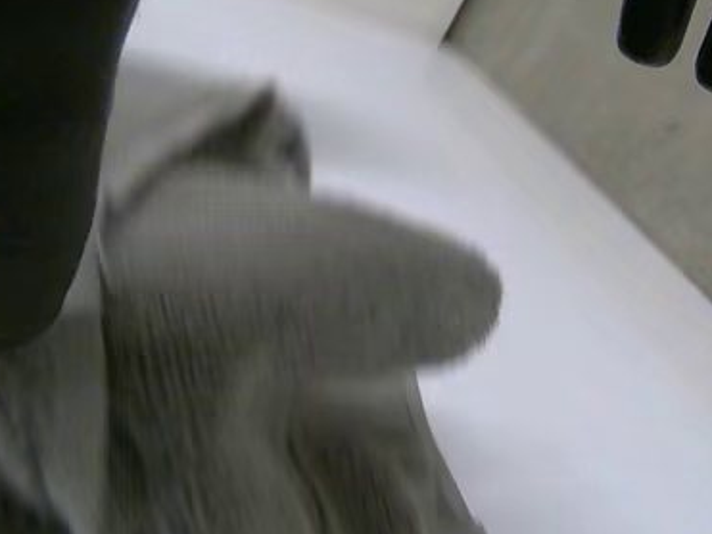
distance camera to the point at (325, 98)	24.4 inches
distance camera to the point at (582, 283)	22.9 inches
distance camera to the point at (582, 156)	32.2 inches
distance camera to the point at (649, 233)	29.3 inches
